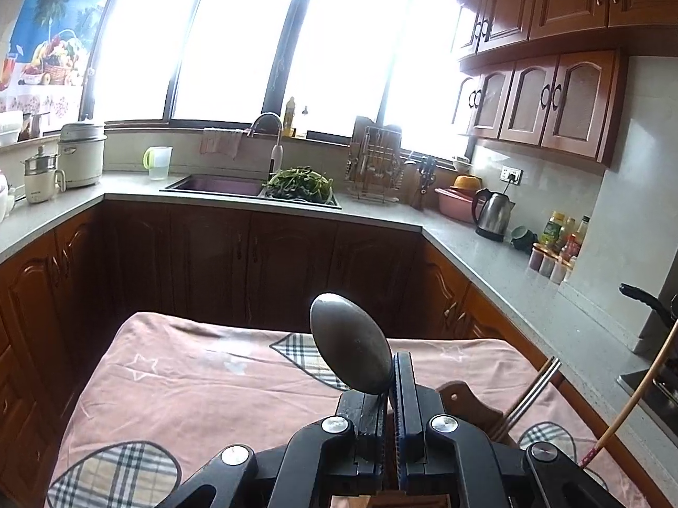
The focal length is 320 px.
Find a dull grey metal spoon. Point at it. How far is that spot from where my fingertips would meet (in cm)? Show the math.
Where the fingertips would meet: pixel (385, 364), depth ≈ 13.1 cm
Dull grey metal spoon: pixel (350, 342), depth ≈ 9.4 cm
Forward = object depth - fingertip depth = 9.4 - 13.1 = -3.7 cm
Right of the fingertips ≈ -1.0 cm
Down from the fingertips ≈ -1.7 cm
Straight-line distance = √(forward² + right² + down²) = √((-3.7)² + (-1.0)² + (-1.7)²) = 4.2 cm
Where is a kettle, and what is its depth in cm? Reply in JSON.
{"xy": [493, 220], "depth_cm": 146.0}
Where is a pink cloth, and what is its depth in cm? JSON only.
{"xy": [193, 389], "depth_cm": 38.2}
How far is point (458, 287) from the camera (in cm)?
105.7
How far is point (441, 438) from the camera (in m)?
0.07
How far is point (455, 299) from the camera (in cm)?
106.7
